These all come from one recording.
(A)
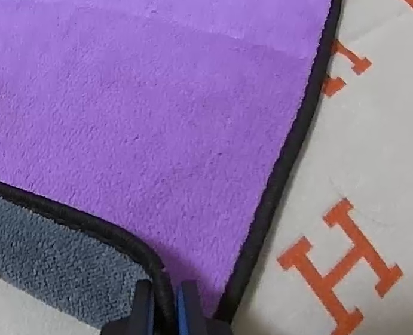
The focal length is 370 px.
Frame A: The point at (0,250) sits 13.6 cm from the camera.
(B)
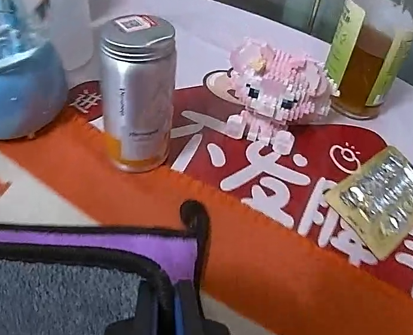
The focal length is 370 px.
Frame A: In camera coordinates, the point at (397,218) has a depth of 15.5 cm.
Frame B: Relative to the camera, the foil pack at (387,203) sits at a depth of 29.0 cm.
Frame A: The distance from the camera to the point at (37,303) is 13.9 cm.
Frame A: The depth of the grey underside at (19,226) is 14.0 cm.
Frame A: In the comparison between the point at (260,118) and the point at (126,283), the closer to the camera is the point at (126,283).
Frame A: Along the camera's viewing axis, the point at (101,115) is 17.7 cm out.
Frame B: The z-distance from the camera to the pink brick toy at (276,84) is 27.7 cm.
